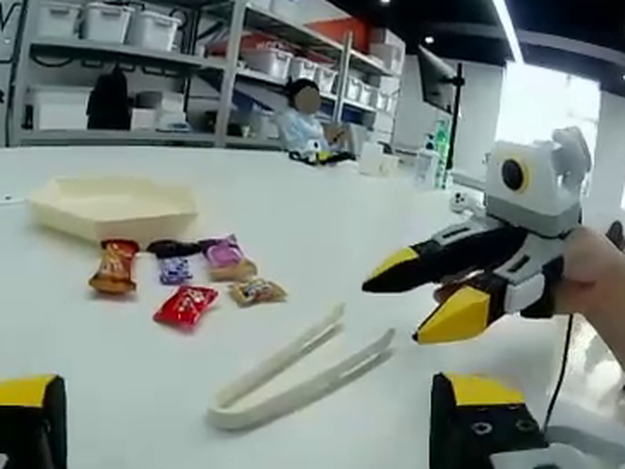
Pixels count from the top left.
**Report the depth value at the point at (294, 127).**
229.5 cm.

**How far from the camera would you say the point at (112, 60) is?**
213.7 cm.

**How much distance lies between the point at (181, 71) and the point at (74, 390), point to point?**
300.3 cm.

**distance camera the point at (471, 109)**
508.5 cm.

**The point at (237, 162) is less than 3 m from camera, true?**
Yep.

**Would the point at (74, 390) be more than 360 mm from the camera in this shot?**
Nope.

